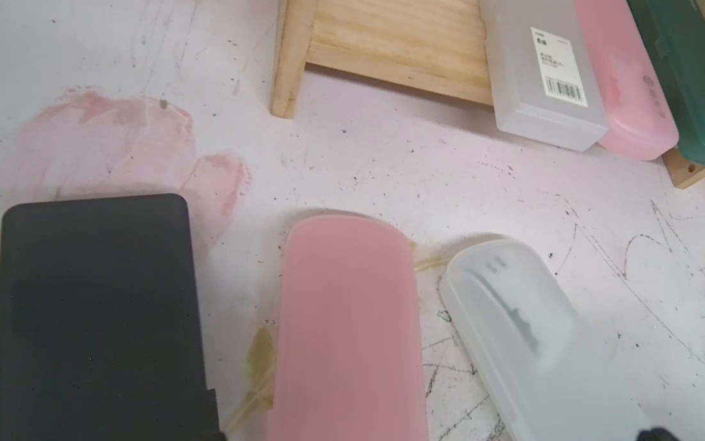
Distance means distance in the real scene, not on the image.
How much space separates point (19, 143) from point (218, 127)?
0.092m

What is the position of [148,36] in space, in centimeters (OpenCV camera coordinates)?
(-12.5, -11.0, 29.8)

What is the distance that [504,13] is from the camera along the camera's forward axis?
26.4cm

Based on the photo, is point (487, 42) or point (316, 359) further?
point (487, 42)

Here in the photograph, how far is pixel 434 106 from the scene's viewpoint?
0.340 meters

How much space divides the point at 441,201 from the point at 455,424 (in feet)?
0.448

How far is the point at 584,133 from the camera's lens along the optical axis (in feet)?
0.813

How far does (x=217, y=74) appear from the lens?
299mm

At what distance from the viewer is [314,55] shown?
25.1cm

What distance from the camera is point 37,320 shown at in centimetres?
19.3

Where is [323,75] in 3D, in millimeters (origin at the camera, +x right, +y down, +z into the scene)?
(-19, -100, 322)

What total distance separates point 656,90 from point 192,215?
32.9 centimetres

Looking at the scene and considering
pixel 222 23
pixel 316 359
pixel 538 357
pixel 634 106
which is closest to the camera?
pixel 316 359

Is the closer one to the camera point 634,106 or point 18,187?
point 18,187

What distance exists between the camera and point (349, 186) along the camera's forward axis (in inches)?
11.31

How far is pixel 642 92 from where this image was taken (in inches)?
11.04

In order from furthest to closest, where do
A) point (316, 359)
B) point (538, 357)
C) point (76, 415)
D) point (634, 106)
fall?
point (634, 106) → point (538, 357) → point (316, 359) → point (76, 415)

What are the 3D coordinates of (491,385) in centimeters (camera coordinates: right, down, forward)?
(8.1, 9.0, 24.0)

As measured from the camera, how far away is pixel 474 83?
0.267 m

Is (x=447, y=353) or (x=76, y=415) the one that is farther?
(x=447, y=353)

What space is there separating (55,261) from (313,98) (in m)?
0.173

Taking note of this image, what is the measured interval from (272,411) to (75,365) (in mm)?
77

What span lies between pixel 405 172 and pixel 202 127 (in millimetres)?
130
